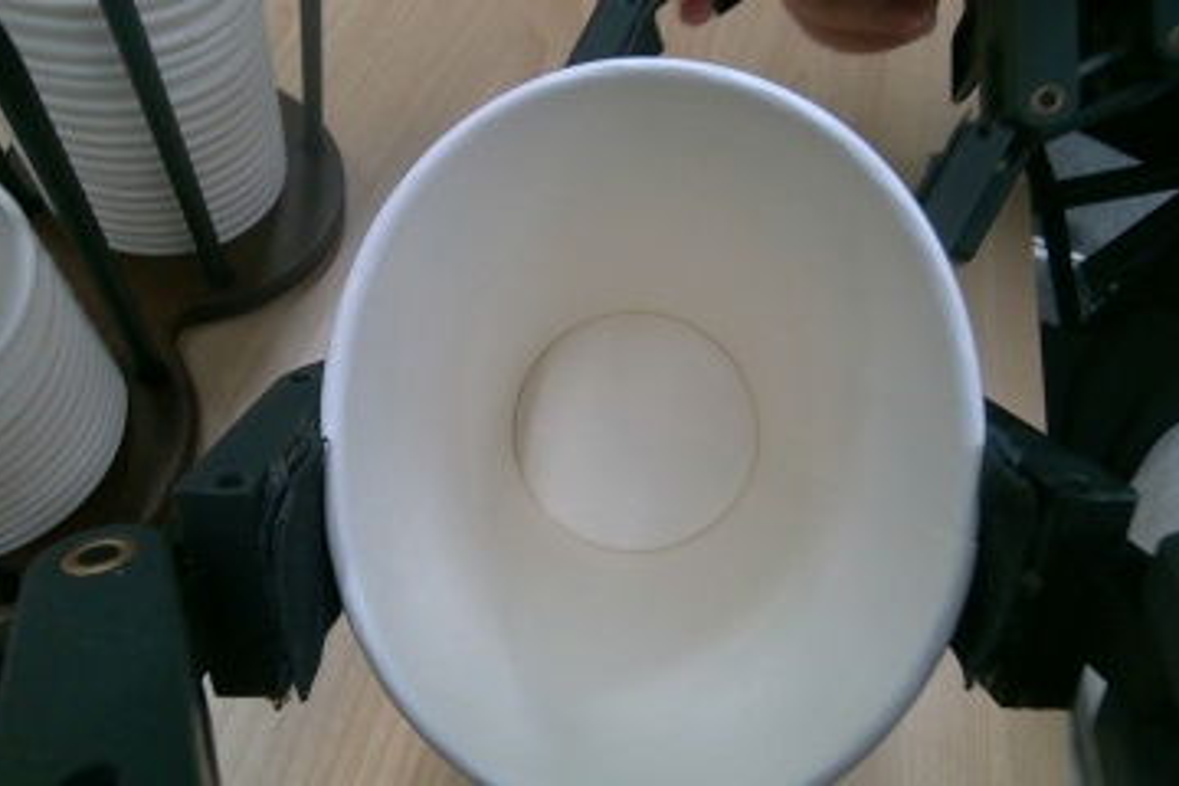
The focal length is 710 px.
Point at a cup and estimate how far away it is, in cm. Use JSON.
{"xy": [636, 427], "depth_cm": 14.2}
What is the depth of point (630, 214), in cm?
9.8
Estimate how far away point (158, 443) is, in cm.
19.5
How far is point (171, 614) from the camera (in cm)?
5.9
